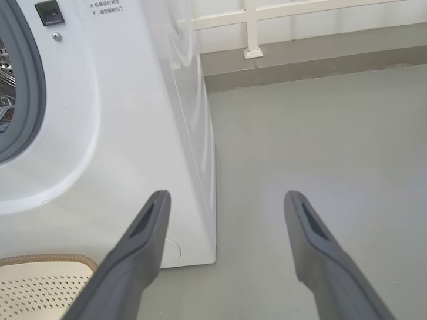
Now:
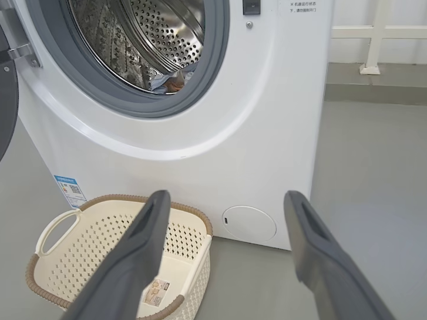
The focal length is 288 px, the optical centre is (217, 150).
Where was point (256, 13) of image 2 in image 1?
[60, 21]
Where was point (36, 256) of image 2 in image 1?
out of view
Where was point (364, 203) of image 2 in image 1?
[268, 188]
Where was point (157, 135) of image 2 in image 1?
[7, 183]
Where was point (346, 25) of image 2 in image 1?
[222, 13]
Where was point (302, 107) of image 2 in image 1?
[151, 119]
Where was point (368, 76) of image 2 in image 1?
[253, 59]
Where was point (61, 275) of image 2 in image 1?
out of view
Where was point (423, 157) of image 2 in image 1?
[315, 128]
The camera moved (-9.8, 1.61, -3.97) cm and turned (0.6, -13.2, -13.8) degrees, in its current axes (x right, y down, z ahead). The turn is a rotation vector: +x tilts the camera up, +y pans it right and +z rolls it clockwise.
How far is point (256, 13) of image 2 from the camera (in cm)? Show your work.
In image 1: (60, 21)
Lens distortion: small
Corrected for the turn = (60, 21) rotated by (-0.6, 13.2, 13.8) degrees = (168, 11)
Shift in x = 168 - 256 = -88 px
Pixels from centre = 168 - 217 = -49 px
Depth = (focal length · move right - pixels from centre · move ahead) / shift = (288 · (-9.8) - (-49) · (-3.97)) / (-88) = (-2822.4 - 194.53) / (-88) = -3016.93 / (-88) = 34.3 cm
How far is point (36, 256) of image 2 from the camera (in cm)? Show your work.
In image 1: out of view, so can't triangulate
Depth by eye ≈ 45.8 cm
